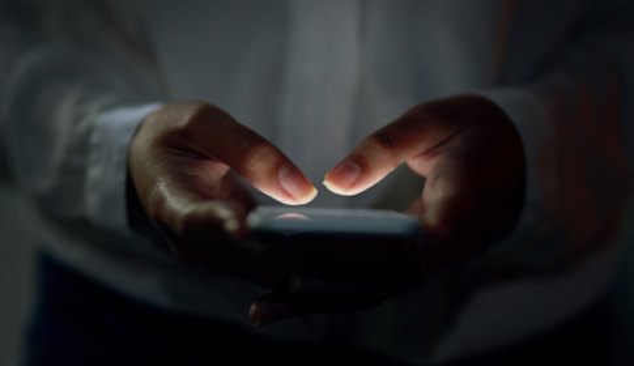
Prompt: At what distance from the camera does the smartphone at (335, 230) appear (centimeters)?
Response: 17.0 centimeters

